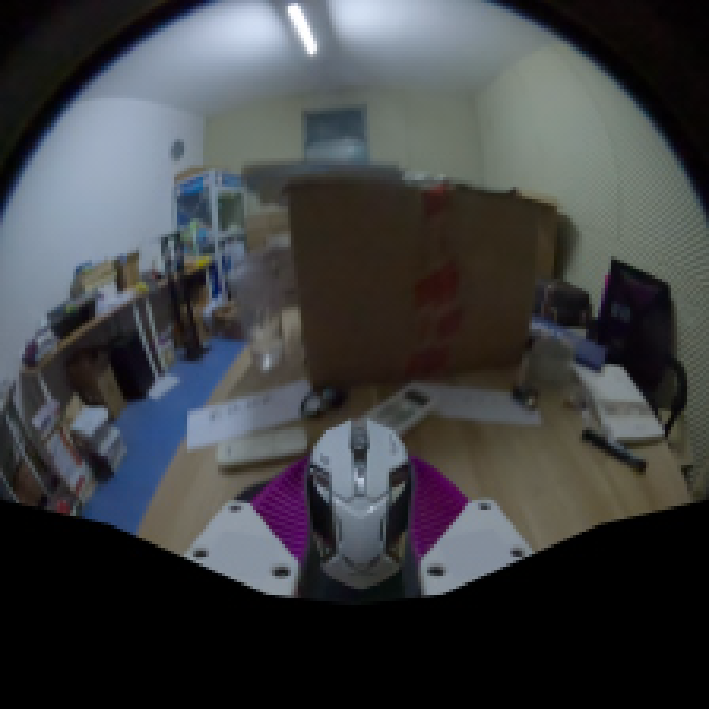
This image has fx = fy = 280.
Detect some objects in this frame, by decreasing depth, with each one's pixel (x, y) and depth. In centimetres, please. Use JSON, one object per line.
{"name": "white display cabinet", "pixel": [210, 207], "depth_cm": 255.1}
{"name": "clear plastic container", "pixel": [254, 286], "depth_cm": 44.5}
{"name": "white paper sheet", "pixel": [276, 406], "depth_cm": 41.1}
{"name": "clear plastic container", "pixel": [549, 362], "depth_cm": 40.3}
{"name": "white paper sheet", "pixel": [470, 403], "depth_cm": 38.9}
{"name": "large cardboard box", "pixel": [397, 283], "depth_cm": 37.6}
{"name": "white remote control", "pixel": [409, 406], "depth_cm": 36.9}
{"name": "white remote control", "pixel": [286, 441], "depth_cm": 32.6}

